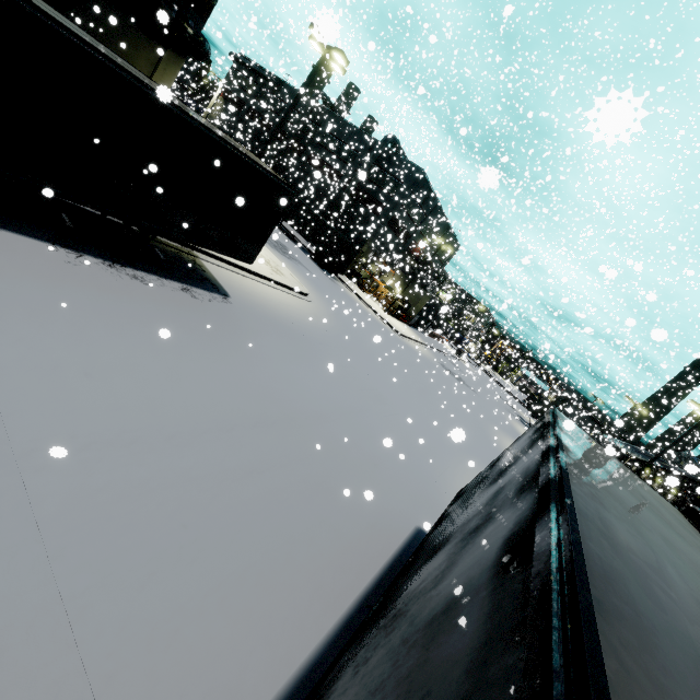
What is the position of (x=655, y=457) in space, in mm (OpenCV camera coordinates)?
(19953, 7032, 22844)

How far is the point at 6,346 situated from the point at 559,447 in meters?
7.12

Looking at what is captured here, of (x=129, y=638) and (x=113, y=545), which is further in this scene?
(x=113, y=545)

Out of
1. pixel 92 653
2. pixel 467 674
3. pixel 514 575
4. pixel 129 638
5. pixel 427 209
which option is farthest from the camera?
pixel 427 209

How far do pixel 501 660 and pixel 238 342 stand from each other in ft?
31.5

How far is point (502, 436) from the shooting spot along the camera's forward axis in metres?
27.9

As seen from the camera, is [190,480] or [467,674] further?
[190,480]

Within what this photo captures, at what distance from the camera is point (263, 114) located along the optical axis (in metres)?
52.6

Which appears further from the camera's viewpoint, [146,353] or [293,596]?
[146,353]

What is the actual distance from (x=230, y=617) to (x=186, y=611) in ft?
1.73

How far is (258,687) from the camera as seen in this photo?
3744 mm

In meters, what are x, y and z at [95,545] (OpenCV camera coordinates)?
(-2.75, 2.11, 3.78)

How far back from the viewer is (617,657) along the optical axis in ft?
3.37

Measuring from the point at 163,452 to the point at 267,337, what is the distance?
6.67 metres

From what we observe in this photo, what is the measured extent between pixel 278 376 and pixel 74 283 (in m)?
5.00

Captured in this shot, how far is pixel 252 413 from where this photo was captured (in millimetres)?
7652

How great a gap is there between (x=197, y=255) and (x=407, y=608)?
13445mm

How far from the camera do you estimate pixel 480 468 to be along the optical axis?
16344 millimetres

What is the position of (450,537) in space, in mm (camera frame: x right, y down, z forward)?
(1155, 2165, 4039)

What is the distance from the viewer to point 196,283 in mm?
11289

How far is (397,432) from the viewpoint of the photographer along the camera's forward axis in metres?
12.8

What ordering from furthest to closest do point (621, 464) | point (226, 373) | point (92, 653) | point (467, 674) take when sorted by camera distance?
1. point (226, 373)
2. point (621, 464)
3. point (92, 653)
4. point (467, 674)

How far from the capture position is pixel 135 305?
795 centimetres
